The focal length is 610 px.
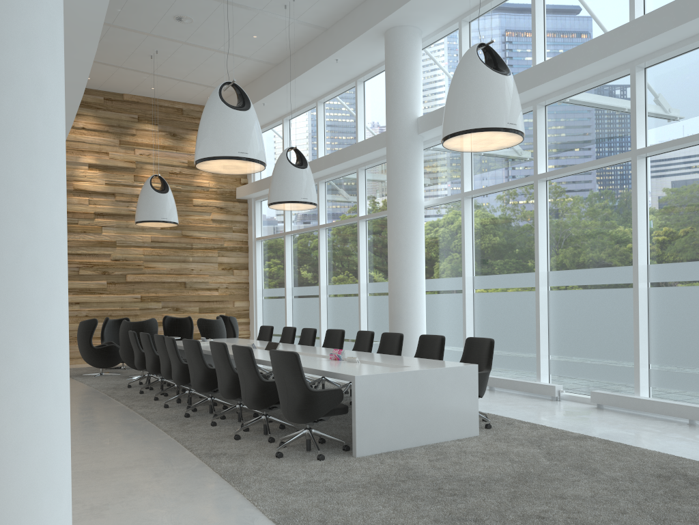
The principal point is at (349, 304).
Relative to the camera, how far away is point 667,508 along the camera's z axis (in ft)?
13.0

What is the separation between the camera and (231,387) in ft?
22.3

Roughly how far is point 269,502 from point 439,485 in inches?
50.6

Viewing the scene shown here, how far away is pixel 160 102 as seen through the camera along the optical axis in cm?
1560

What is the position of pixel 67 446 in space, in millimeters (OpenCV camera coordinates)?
(-1385, 695, 2978)

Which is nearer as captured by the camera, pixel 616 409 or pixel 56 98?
pixel 56 98

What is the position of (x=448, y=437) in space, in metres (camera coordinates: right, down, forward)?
(0.97, 1.31, 5.97)

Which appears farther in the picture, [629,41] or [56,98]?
[629,41]

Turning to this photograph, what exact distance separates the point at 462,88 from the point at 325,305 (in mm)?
8427

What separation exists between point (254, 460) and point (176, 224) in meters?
8.50

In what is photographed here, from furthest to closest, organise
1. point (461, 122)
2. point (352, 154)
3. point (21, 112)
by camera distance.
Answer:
point (352, 154), point (461, 122), point (21, 112)

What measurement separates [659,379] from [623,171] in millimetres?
2639

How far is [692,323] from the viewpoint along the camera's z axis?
6954 mm

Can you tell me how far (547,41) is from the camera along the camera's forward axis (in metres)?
8.76

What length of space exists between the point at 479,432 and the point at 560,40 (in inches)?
227

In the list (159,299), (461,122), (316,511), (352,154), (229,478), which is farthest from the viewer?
(159,299)

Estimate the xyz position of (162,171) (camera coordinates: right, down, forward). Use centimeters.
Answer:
(-483, -342, 1565)

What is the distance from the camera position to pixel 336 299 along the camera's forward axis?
45.5 ft

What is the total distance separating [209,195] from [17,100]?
13.9 meters

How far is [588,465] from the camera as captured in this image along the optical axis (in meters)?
5.01

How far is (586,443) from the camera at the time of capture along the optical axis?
5.79m

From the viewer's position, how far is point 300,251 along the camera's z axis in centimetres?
1513

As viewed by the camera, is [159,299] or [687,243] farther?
[159,299]
